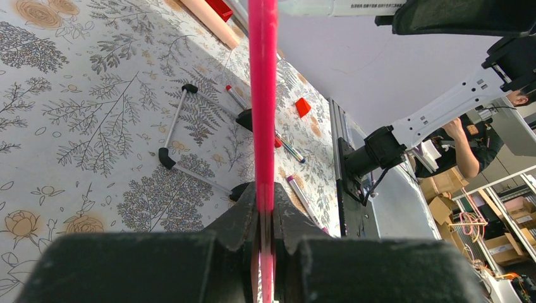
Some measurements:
- Question for the scene: gripper goes 0.1 m ahead in its facing direction — is the pen at pixel (291, 180) still beyond it?
- yep
- Looking at the image, how far left or right of the fingertips is the pen at pixel (291, 180), in m? Roughly is fine.
- right: 0.04 m
